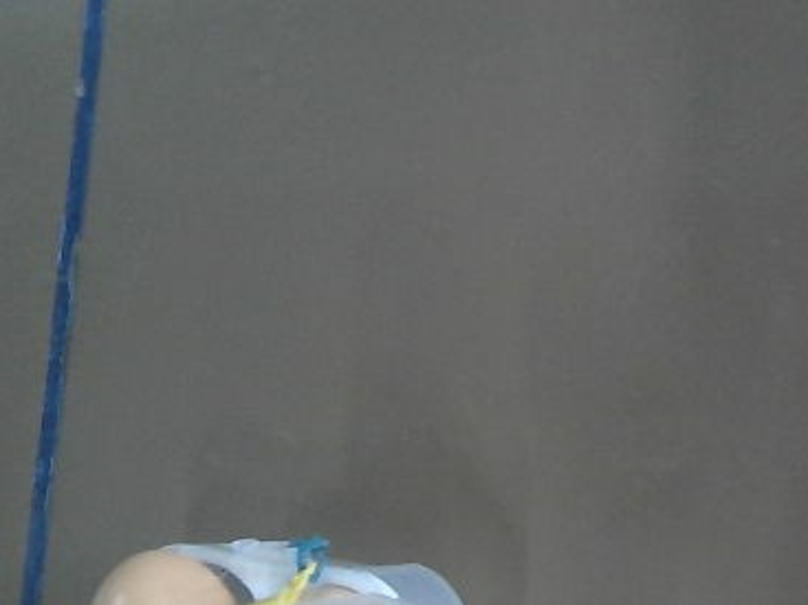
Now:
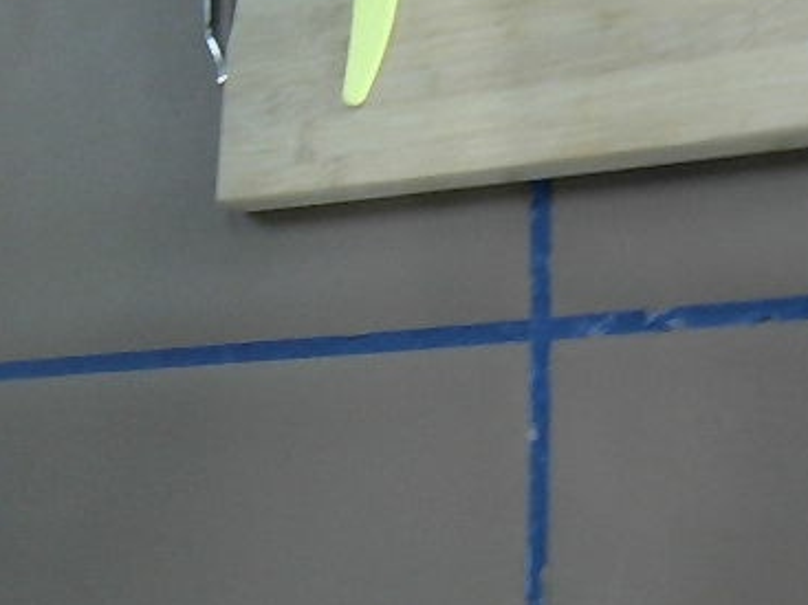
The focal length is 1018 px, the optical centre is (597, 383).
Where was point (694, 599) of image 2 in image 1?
[210, 276]
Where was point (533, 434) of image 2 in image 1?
[81, 90]
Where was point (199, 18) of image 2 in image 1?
out of view
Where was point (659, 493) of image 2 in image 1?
[190, 158]
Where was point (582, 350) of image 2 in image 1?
out of view
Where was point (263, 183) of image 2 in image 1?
out of view
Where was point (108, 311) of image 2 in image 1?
out of view
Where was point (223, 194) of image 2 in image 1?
out of view
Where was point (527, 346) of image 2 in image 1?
out of view
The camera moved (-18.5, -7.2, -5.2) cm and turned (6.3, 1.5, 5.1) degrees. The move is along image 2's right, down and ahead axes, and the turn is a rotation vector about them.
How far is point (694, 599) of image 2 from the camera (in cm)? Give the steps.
Match in image 1: (210, 276)
Lens distortion: small
Corrected for the turn = (210, 276) rotated by (-6.3, -1.5, -5.1) degrees = (178, 424)
Parallax in x = 178 - 694 = -516 px
Pixels from centre = 178 - 597 = -419 px
Depth = (focal length * move right - pixels from centre * move ahead) / parallax = (1018 * (-18.5) - (-419) * (-5.2)) / (-516) = (-18833 - 2178.8) / (-516) = -21011.8 / (-516) = 40.7 cm
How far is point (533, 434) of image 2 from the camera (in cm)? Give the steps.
Match in image 1: (81, 90)
Lens distortion: small
Corrected for the turn = (81, 90) rotated by (-6.3, -1.5, -5.1) degrees = (40, 252)
Parallax in x = 40 - 533 = -493 px
Pixels from centre = 40 - 597 = -557 px
Depth = (focal length * move right - pixels from centre * move ahead) / parallax = (1018 * (-18.5) - (-557) * (-5.2)) / (-493) = (-18833 - 2896.4) / (-493) = -21729.4 / (-493) = 44.1 cm
